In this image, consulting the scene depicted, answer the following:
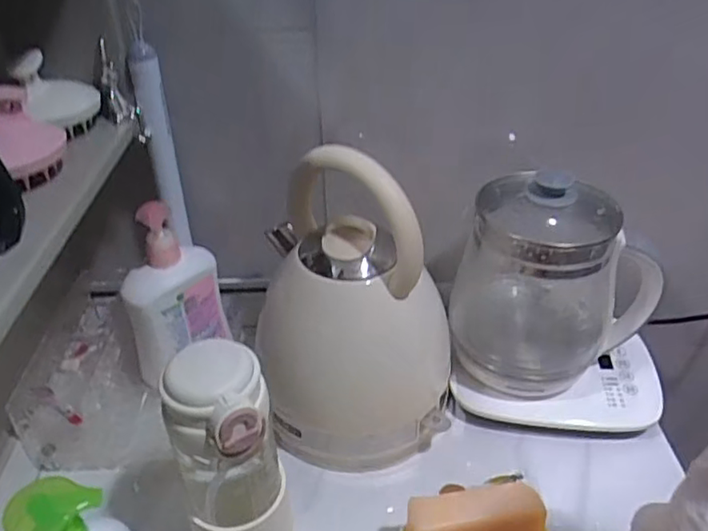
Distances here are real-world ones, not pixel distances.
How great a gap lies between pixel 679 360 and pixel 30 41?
835mm

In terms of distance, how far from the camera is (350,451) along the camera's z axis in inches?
21.87

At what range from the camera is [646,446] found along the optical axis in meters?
0.600

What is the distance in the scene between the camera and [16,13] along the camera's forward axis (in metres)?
0.491

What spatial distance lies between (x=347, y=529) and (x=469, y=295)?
0.805ft

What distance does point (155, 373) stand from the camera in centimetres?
61.9

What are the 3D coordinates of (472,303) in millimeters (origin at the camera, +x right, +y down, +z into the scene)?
(117, 38, 611)

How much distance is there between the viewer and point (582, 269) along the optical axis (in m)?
0.521

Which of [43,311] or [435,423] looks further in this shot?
[43,311]

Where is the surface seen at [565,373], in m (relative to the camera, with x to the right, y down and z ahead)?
(0.198, 0.101, 0.580)

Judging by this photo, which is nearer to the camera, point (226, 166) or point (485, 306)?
point (485, 306)

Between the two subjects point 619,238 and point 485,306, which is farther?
point 485,306

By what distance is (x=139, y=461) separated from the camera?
0.580 m

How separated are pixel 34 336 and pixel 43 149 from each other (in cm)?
32.7

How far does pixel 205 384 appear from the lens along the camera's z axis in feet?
1.255

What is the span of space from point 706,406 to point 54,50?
933 millimetres

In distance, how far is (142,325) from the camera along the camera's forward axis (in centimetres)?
58.1

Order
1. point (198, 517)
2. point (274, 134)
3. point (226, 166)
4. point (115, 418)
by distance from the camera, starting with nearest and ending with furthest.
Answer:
point (198, 517) < point (115, 418) < point (274, 134) < point (226, 166)

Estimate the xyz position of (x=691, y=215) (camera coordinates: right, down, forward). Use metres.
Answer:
(0.363, -0.054, 0.667)

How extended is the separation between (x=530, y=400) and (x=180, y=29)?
20.11 inches

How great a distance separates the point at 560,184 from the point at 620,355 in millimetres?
224

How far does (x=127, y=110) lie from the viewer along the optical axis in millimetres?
538

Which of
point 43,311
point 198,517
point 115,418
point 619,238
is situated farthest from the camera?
point 43,311
